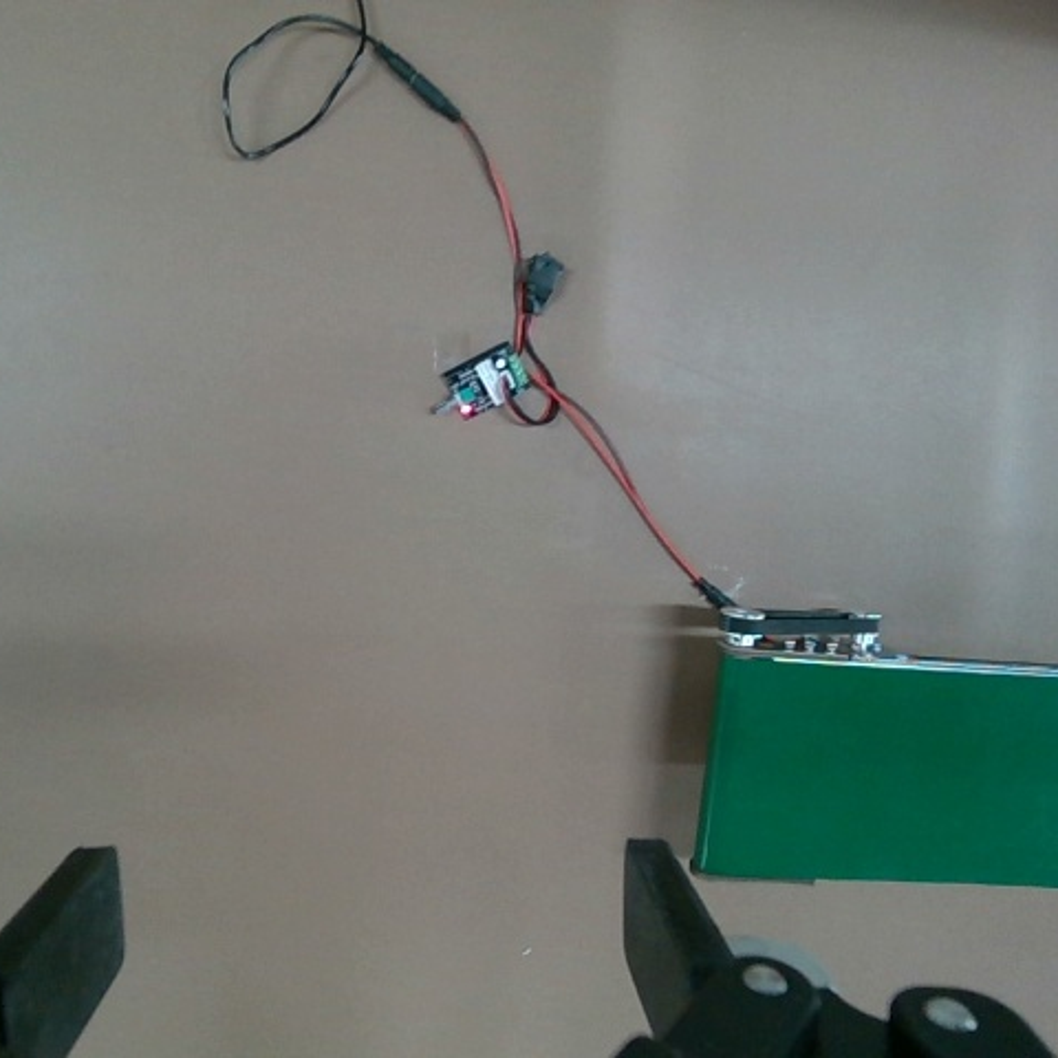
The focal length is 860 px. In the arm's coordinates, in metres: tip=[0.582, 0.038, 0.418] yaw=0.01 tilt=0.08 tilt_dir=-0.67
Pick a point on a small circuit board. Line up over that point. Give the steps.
Small circuit board: pixel (481, 384)
Spot straight below the gripper: (378, 544)
Offset right in the picture ≈ 0.071 m
Offset up in the picture ≈ 0.106 m
Picture right, in the arm's axes = (cos(yaw), sin(yaw)) = (cos(0.01), sin(0.01)) = (1.000, 0.010)
Picture up, in the arm's axes = (-sin(yaw), cos(yaw)) = (-0.010, 1.000)
Move = offset right · picture right + offset up · picture up = 0.071 · (1.000, 0.010) + 0.106 · (-0.010, 1.000) = (0.070, 0.107) m
Target = tip + move = (0.582, 0.038) + (0.070, 0.107) = (0.652, 0.145) m
Distance to move = √(0.070² + 0.107²) = 0.128 m
Lined up before moving (within 0.02 m)? 0.128 ≥ 0.02, so no
